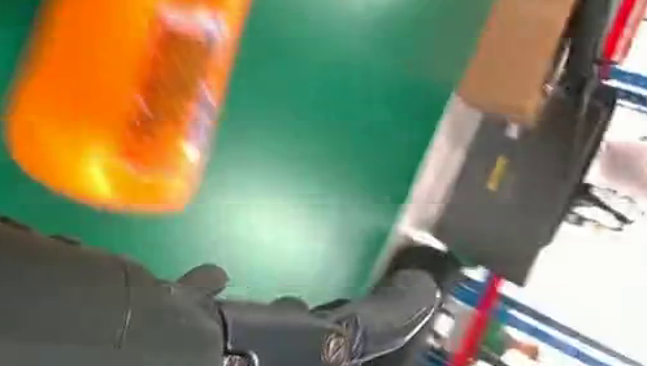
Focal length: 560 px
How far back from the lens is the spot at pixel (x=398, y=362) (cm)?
107.9 cm
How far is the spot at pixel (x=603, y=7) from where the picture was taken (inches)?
32.5 in
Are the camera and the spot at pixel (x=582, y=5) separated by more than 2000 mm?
no
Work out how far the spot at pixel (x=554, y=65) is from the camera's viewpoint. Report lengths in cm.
89.2 cm
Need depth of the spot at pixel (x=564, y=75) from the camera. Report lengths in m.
0.891 m
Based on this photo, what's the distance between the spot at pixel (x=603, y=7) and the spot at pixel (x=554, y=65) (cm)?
10.8 cm
